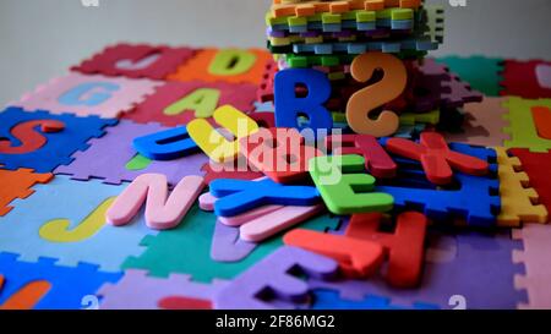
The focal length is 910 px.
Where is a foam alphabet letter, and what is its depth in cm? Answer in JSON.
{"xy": [274, 280], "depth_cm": 61.9}
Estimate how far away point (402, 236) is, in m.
0.651
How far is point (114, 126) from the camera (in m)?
0.872
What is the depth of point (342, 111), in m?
0.819
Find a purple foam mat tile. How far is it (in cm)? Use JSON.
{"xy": [452, 278], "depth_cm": 62.8}
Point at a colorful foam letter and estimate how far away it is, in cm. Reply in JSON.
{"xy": [257, 195], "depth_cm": 69.7}
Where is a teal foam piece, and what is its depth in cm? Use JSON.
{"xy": [198, 250], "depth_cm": 66.6}
